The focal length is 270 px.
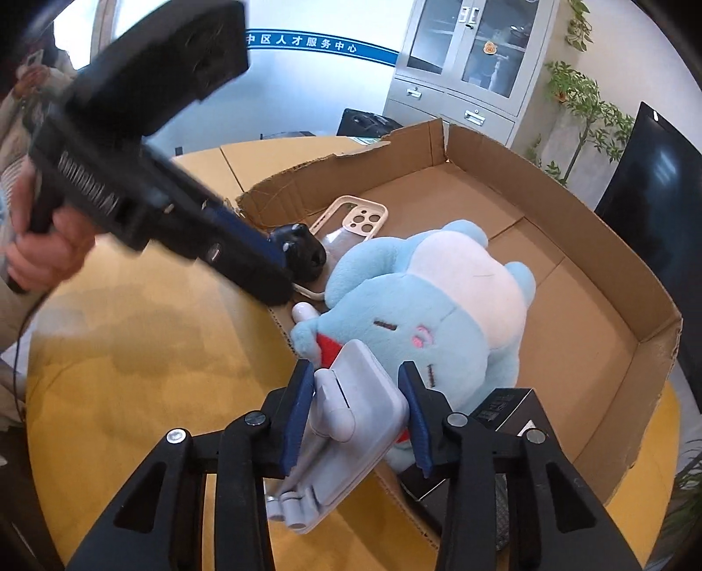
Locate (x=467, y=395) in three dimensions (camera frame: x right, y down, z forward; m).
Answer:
(0.068, 0.062, 0.138)

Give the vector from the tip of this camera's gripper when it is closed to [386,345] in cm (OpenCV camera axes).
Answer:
(1.8, -0.6, 1.4)

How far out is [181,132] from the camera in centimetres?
107.2

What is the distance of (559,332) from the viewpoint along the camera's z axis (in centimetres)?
22.5

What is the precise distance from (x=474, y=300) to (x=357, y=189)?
0.889ft

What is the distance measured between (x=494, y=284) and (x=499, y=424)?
9.5 cm

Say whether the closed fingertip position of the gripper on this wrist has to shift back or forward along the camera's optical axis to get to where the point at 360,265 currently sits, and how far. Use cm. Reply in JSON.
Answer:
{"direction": "forward", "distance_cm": 7.6}

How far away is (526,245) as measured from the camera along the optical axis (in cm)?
29.4

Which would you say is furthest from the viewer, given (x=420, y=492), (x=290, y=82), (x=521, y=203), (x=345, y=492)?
(x=290, y=82)

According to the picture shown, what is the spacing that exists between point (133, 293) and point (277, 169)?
393 millimetres

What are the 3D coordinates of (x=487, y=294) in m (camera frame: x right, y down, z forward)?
(0.093, 0.004, 0.169)

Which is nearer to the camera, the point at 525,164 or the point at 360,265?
the point at 360,265

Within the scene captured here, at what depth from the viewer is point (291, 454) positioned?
0.210 feet

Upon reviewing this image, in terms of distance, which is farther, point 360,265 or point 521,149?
point 521,149

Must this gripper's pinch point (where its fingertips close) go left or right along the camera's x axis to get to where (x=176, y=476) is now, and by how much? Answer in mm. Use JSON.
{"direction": "left", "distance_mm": 43}

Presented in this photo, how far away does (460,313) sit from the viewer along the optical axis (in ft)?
0.505

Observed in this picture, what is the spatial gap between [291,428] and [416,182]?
1.303 feet

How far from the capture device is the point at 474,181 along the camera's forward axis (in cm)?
37.7

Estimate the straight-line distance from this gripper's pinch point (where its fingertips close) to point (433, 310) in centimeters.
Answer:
5.7

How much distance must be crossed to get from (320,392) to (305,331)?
2.62 inches

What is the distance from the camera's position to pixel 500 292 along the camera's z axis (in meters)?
0.172

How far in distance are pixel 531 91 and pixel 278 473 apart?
4.214 feet

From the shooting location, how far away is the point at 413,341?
0.143 meters

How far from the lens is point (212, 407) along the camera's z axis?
0.202 meters

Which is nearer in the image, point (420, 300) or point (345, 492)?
point (345, 492)

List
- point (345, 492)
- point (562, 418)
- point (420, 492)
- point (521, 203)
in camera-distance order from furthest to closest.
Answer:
point (521, 203) → point (562, 418) → point (420, 492) → point (345, 492)

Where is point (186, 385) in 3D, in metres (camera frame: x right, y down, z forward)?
(-0.156, 0.092, 0.208)
